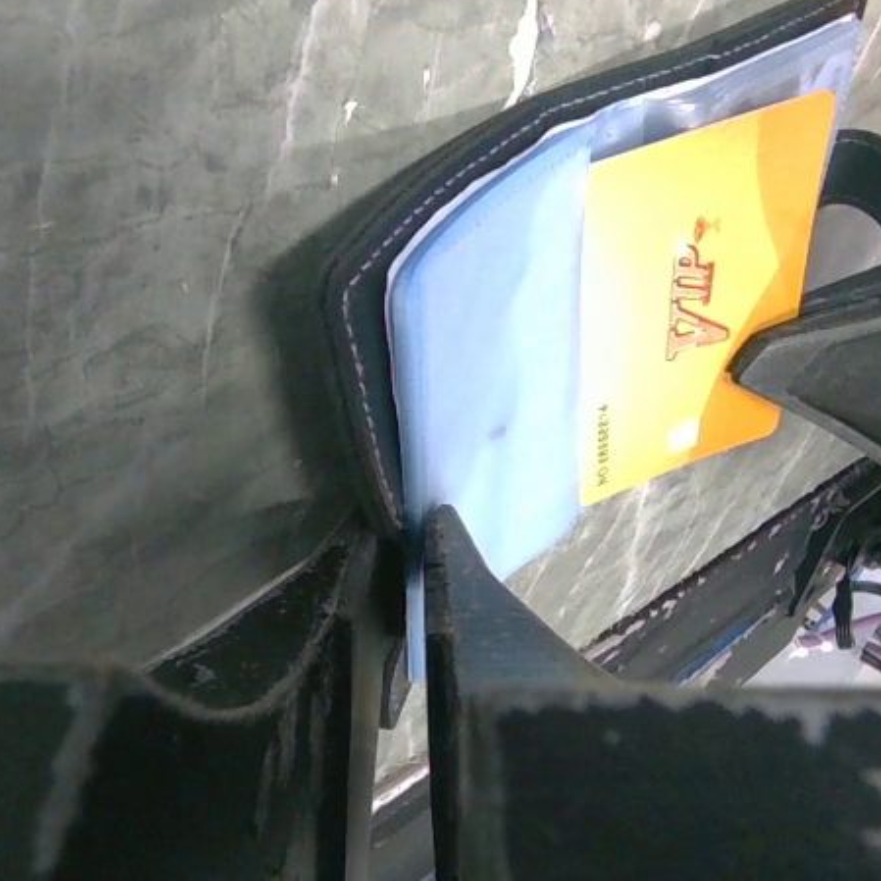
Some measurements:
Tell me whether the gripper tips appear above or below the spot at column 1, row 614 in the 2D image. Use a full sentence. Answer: The gripper tips appear above the spot at column 1, row 614 in the 2D image.
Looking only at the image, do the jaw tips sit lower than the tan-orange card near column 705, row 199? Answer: Yes.
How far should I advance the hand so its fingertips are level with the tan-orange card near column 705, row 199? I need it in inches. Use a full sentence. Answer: The forward distance from the fingertips along the gripper's pointing direction to the tan-orange card near column 705, row 199 is 2.1 in.
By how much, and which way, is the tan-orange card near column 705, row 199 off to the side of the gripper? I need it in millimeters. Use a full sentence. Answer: The left/right gap between the gripper fingers and the tan-orange card near column 705, row 199 measures 56 mm to the right.
